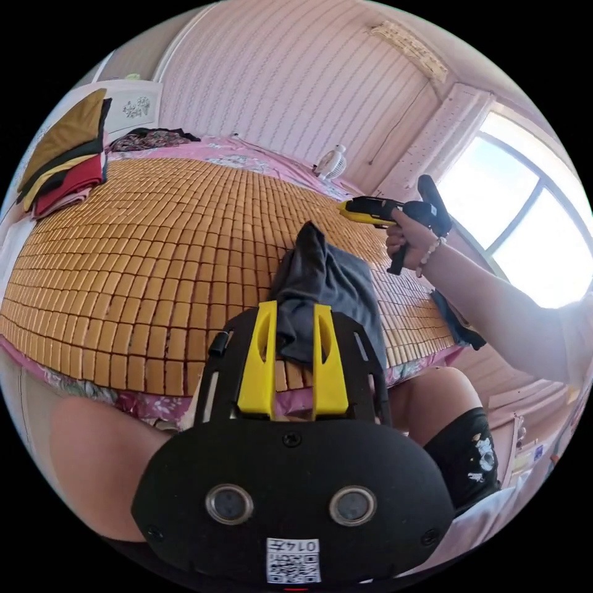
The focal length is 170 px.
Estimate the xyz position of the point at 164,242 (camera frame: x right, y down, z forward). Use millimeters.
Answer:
(-258, -116, 267)

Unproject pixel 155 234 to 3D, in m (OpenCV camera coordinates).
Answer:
(-0.287, -0.137, 0.266)

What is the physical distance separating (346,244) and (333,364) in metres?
0.574

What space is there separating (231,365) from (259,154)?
1.566m

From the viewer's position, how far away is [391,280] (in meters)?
0.583

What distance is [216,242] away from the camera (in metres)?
0.326

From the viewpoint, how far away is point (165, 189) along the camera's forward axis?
0.359 metres

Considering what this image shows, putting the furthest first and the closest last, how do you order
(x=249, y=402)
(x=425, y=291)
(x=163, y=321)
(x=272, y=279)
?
1. (x=425, y=291)
2. (x=272, y=279)
3. (x=163, y=321)
4. (x=249, y=402)

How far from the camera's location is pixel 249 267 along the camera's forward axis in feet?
1.062

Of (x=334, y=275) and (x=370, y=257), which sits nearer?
(x=334, y=275)

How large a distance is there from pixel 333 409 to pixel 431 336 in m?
0.626

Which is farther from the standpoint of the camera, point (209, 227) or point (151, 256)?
point (209, 227)

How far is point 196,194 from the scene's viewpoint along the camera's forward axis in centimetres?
40.5

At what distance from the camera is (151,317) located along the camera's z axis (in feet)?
0.628

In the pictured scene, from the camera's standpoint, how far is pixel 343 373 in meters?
0.074

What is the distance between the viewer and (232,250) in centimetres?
33.3

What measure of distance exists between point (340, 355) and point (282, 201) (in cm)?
66.3

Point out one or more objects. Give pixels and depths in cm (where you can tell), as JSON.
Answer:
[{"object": "bamboo mat", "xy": [154, 247], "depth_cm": 25.1}, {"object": "gray short sleeve", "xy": [327, 284]}]
